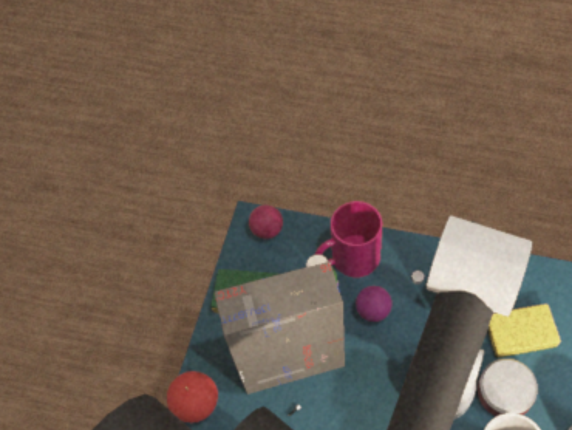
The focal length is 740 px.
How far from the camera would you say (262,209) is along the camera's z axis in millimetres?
1233

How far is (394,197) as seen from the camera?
2357 millimetres

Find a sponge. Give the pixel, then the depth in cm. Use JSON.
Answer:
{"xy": [523, 331], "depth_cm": 111.8}

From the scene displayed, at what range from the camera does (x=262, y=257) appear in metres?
1.251

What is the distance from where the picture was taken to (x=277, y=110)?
257.1cm

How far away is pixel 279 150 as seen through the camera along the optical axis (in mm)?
2483

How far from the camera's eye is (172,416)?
64.9 cm

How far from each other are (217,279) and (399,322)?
0.300 meters

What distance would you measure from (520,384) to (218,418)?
0.450 meters

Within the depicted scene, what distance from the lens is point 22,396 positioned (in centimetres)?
212.2

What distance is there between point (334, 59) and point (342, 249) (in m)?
1.642

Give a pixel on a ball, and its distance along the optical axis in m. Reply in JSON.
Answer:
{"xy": [265, 221], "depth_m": 1.224}

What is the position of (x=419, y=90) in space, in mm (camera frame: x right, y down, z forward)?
(468, -436, 2572)

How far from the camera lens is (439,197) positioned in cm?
234.4

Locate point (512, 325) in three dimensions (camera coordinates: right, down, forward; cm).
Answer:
(35.1, 17.2, 112.4)

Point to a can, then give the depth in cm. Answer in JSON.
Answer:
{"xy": [507, 387], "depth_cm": 106.7}
